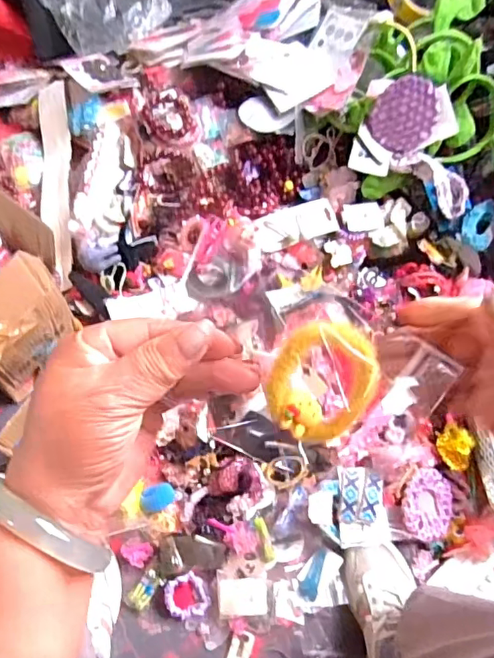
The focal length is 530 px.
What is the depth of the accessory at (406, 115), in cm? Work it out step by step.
Endpoints: (403, 74), (403, 156)
Actual size ≈ 12.3 cm
Size in the image = 156 − 74 = 82 px
Depth = focal length × actual size ÷ size in the image = 530 × 12.3 ÷ 82 = 79.5 cm
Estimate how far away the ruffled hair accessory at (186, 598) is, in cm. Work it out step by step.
Endpoints: (188, 571), (188, 619)
Actual size ≈ 6.6 cm
Size in the image = 619 − 571 = 48 px
Depth = focal length × actual size ÷ size in the image = 530 × 6.6 ÷ 48 = 72.9 cm
